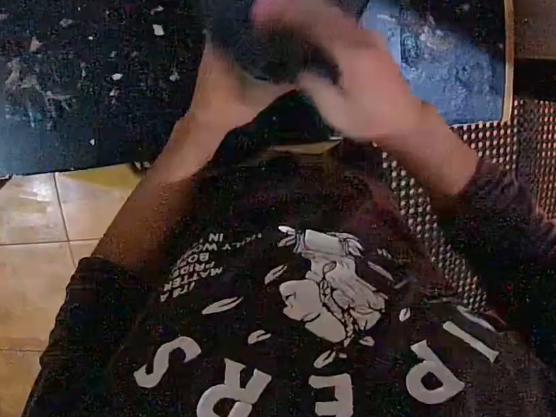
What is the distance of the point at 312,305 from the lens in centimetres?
25.4

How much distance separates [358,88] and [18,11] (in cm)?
39.7

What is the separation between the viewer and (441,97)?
0.524 metres

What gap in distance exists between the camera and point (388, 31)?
0.474 m

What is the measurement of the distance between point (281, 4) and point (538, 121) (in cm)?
173.4

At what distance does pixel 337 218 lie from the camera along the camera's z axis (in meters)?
0.366

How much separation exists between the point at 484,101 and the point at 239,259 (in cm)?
44.8

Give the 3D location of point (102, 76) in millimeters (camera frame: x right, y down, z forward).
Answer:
(-202, -147, 433)

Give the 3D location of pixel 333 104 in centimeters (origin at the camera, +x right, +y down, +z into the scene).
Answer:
(4.1, -7.5, 30.0)

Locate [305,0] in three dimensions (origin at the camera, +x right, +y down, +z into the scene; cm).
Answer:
(2.2, -15.9, 29.4)

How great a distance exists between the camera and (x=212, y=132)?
16.83 inches

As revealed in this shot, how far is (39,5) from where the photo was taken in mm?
385

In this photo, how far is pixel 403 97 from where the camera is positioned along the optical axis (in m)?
0.314

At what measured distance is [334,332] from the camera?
0.766ft

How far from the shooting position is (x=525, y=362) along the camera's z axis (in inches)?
11.71
